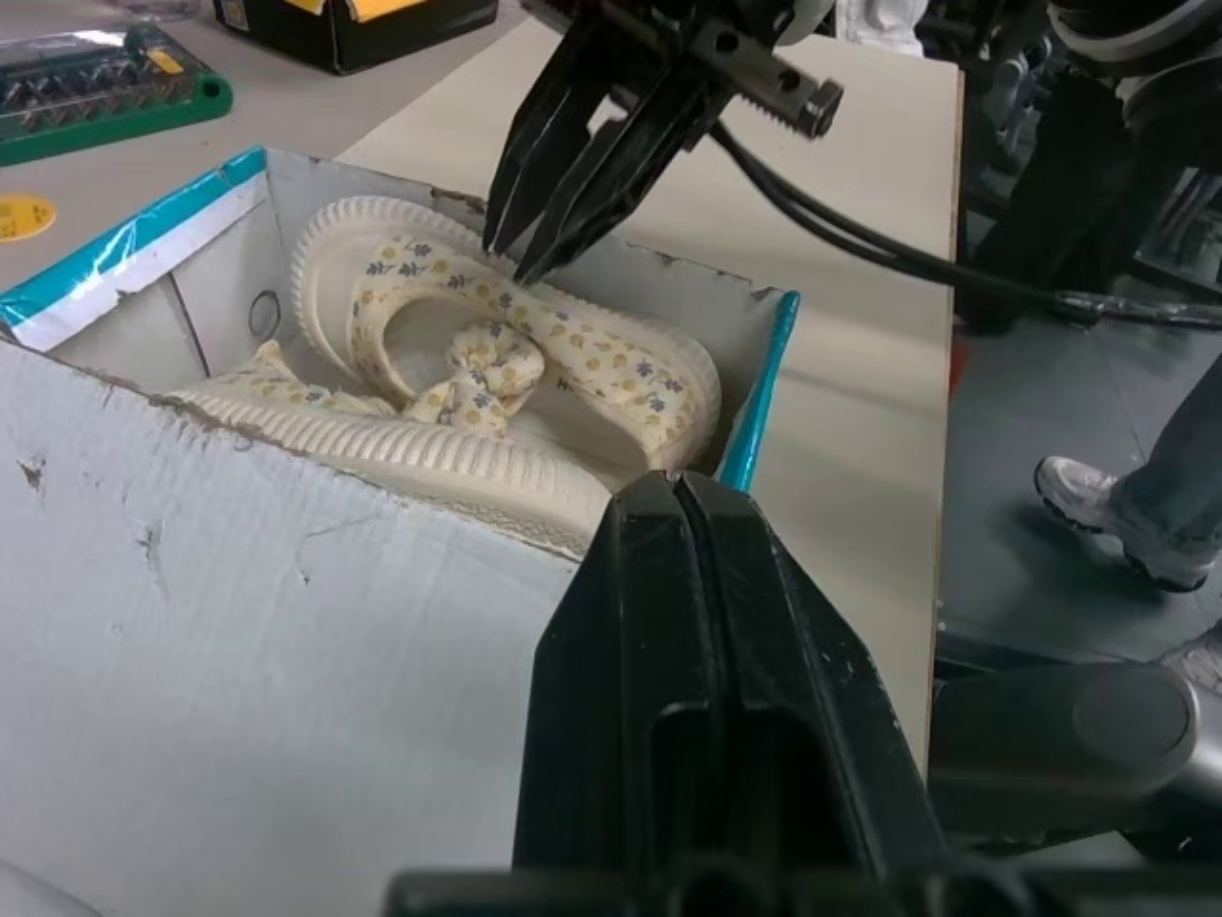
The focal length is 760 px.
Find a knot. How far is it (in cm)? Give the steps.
Location: (493, 358)
Edge pixels: (451, 367), (516, 410)
Span in pixels = sqrt((516 - 451)^2 + (410 - 367)^2) = 78 px
True span: about 2.5 cm
Distance = focal length * true span / span in pixels = 760 * 2.5 / 78 = 24.4 cm
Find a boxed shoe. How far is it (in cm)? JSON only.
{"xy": [316, 457], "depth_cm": 17.6}
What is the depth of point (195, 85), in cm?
45.6
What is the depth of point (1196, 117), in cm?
26.6
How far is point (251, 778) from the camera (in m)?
0.17
